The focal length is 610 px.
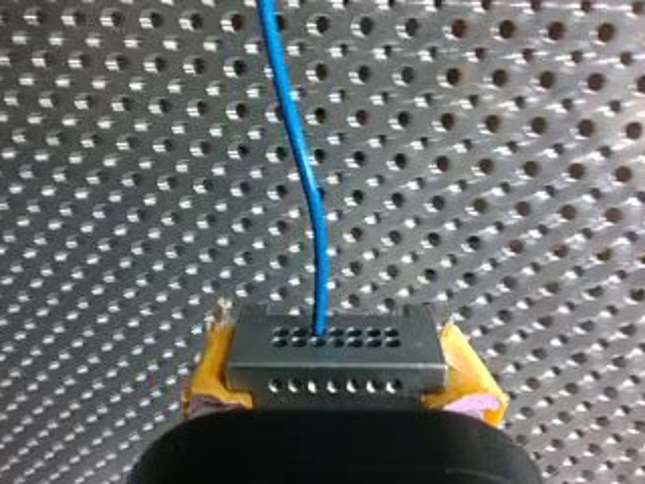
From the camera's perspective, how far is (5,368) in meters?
0.403

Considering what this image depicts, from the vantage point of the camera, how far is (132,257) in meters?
0.347

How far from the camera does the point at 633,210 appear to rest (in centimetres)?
28.1

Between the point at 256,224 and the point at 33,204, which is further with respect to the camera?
the point at 33,204

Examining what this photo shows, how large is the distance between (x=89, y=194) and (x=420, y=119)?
18.4cm

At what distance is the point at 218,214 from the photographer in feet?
1.064

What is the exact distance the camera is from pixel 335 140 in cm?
29.7

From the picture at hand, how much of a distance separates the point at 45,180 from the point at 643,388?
1.116ft

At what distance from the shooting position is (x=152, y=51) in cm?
29.5

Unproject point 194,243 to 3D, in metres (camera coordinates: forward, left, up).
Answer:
(0.334, 0.070, -0.001)

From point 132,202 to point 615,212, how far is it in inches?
9.67

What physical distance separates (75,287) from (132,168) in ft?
0.297

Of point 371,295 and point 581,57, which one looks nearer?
point 581,57

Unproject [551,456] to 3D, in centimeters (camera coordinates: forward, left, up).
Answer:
(34.7, -13.2, -12.4)

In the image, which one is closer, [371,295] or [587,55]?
[587,55]

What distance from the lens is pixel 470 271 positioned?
1.016ft

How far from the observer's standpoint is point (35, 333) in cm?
38.5
